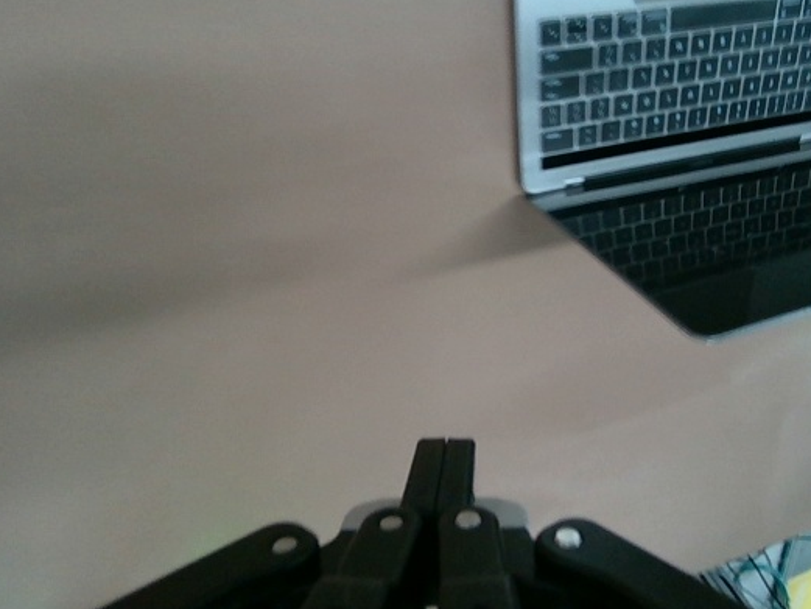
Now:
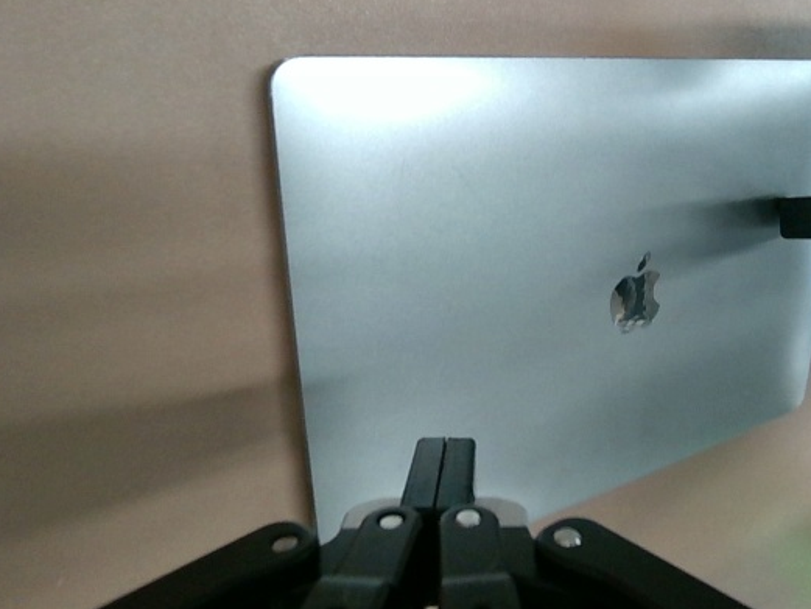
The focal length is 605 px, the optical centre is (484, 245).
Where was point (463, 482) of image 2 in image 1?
on the gripper
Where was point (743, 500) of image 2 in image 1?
hidden
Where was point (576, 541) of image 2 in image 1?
on the gripper
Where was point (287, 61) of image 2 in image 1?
out of view
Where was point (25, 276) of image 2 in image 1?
out of view
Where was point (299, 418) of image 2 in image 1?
[516, 81]
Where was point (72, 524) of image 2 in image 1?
[411, 121]
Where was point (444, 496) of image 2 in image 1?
on the gripper
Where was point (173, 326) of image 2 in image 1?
[459, 15]
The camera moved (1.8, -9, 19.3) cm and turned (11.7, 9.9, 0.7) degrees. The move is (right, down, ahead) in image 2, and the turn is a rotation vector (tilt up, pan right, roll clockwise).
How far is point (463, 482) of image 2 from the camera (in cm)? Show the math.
Match in image 1: it moves with the camera, so can't triangulate
Depth by eye ≈ 13.5 cm
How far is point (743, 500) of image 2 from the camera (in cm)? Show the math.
Match in image 1: hidden, so can't triangulate
Depth by eye ≈ 39.1 cm
